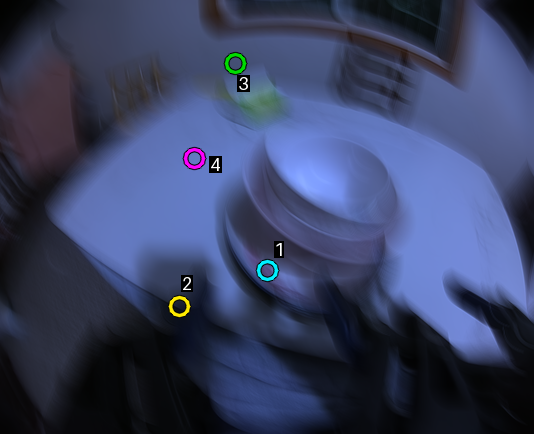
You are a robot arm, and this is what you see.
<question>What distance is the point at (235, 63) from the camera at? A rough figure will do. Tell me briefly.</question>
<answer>95 centimetres from the camera.</answer>
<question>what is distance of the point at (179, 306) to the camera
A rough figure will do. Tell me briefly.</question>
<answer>The camera is 8 centimetres from the point at (179, 306).</answer>
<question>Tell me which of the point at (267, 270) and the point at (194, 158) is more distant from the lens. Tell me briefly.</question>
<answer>The point at (194, 158) sits farther back.</answer>
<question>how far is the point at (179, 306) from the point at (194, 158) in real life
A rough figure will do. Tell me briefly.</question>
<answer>About 33 centimetres, straight-line.</answer>
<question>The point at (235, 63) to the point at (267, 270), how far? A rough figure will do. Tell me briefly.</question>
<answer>They're about 129 centimetres apart.</answer>
